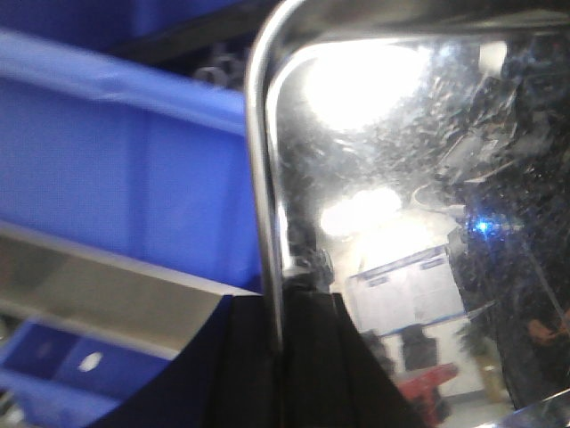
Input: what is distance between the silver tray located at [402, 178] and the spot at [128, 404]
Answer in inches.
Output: I'd say 4.4 in.
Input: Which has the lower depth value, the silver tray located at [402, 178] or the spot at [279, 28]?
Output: The spot at [279, 28] sits closer.
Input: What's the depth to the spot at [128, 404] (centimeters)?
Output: Maybe 6.7 cm.
